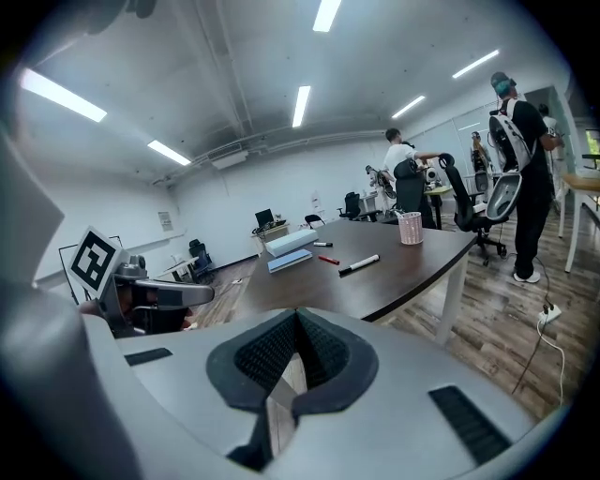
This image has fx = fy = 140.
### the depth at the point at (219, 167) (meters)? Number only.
3.51

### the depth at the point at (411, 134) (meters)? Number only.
3.55

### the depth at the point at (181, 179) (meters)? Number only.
3.60

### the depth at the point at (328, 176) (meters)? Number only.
4.14

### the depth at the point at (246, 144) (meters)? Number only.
3.28

